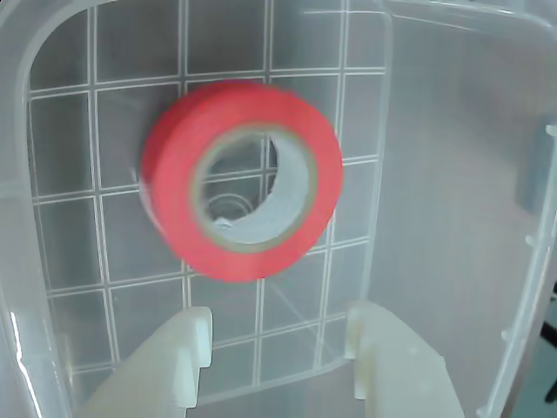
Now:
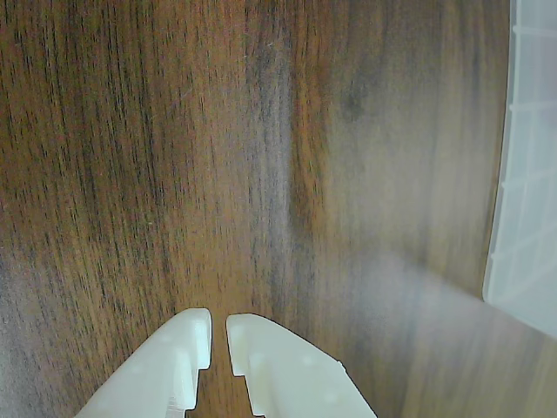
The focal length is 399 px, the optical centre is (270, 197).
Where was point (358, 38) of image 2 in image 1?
out of view
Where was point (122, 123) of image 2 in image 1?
out of view
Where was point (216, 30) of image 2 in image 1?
out of view
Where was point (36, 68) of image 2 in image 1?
out of view
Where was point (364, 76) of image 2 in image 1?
out of view
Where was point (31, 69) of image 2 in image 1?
out of view
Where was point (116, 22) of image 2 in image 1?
out of view
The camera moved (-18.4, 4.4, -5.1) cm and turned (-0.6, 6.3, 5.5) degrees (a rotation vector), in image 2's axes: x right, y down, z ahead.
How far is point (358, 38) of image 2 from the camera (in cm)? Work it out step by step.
Match in image 1: out of view, so can't triangulate
Depth ≈ 12.2 cm
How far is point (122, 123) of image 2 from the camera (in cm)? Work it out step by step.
Match in image 1: out of view, so can't triangulate
Depth ≈ 9.1 cm
